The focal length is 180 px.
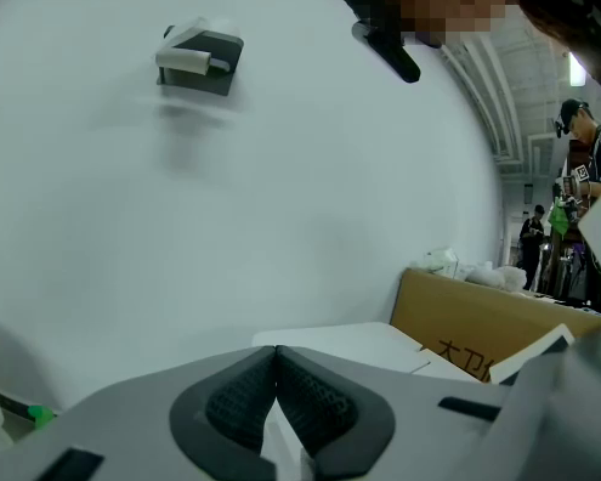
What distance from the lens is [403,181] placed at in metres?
0.661

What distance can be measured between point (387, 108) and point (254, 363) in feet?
2.849

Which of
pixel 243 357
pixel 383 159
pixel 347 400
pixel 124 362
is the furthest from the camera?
pixel 383 159

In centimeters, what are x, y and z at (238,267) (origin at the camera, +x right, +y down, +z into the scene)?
(-14.4, 6.3, 40.8)

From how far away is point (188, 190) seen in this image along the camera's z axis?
34.8 centimetres

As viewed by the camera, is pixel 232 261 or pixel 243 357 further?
pixel 232 261

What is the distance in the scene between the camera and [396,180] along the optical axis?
0.639 m

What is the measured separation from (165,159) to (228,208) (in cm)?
17.9

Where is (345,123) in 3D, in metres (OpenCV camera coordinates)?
(0.144, -0.360, 0.523)

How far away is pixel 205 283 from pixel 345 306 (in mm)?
431

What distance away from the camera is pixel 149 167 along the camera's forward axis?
305 mm

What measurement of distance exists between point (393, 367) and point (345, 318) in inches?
11.72

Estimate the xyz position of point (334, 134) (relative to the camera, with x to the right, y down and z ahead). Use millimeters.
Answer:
(104, -310, 506)

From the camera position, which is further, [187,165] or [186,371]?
[187,165]

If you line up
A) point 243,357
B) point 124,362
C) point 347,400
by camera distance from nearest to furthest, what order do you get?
1. point 347,400
2. point 243,357
3. point 124,362

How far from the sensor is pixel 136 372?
282mm

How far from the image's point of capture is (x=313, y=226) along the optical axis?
494 millimetres

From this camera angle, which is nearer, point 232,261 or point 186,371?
point 186,371

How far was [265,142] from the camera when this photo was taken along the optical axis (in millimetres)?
418

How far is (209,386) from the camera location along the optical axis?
55 millimetres

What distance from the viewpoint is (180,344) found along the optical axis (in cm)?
34.4

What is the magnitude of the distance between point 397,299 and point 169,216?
835 mm

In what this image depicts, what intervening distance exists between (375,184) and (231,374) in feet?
2.111
